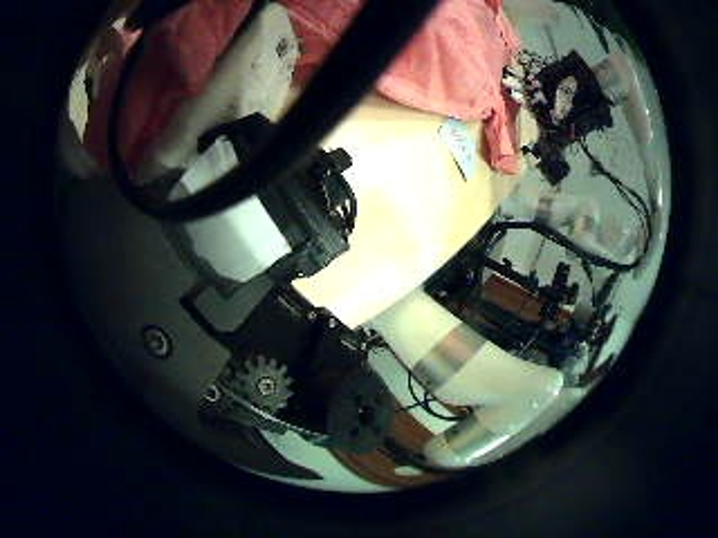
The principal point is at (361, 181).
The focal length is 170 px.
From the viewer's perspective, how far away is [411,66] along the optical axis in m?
0.129

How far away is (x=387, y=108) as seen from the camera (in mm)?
129

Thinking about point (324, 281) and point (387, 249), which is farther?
point (387, 249)

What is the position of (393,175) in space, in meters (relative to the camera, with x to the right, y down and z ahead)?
(0.028, -0.005, 0.145)

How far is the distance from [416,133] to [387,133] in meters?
0.033

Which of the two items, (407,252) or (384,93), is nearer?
(384,93)

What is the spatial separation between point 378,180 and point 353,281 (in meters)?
0.099

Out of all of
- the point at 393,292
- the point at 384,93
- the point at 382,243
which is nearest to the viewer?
the point at 384,93

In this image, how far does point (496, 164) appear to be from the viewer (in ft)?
0.772

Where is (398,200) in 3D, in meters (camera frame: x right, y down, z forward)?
(0.033, 0.017, 0.153)

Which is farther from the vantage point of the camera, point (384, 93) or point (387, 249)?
point (387, 249)

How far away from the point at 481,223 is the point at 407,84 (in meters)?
0.279

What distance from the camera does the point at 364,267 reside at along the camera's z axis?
151 mm

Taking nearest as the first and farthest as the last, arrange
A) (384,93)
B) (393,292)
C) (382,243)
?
(384,93) → (382,243) → (393,292)

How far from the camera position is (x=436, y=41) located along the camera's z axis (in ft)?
0.450

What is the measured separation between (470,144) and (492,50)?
210mm

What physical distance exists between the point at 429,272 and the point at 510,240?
1.491 meters

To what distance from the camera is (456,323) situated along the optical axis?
0.153 m

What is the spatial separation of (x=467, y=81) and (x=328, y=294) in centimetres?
28.4

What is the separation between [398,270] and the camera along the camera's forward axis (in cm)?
17.6

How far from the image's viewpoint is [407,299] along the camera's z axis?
198 mm

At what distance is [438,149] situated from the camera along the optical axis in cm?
16.7

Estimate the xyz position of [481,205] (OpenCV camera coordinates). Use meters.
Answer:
(0.205, 0.040, 0.252)
